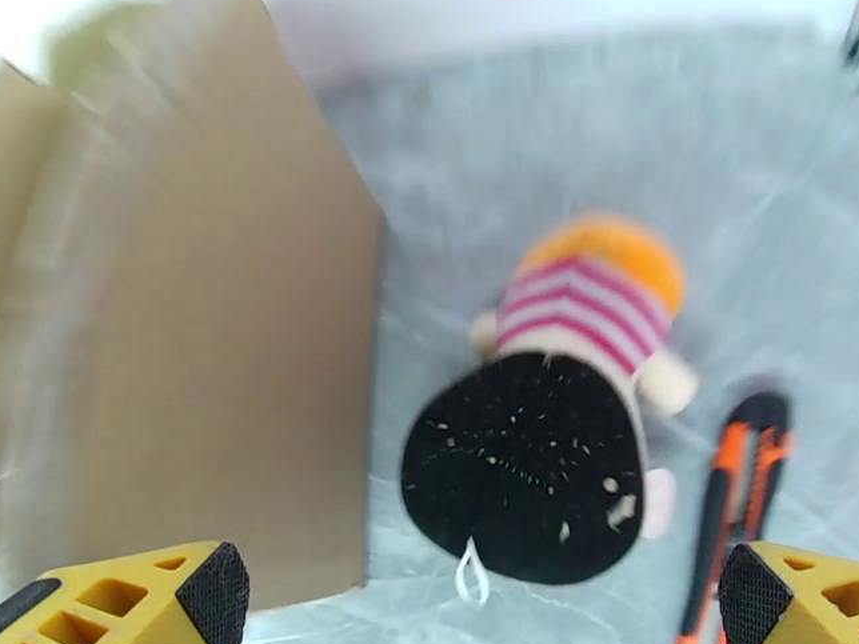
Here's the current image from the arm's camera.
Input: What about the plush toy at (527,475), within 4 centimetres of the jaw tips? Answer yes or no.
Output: No.
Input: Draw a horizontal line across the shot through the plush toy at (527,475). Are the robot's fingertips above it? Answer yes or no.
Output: No.
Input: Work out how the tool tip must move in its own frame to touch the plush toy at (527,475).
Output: Right by 1.4 centimetres / down by 5.5 centimetres / forward by 8.4 centimetres.
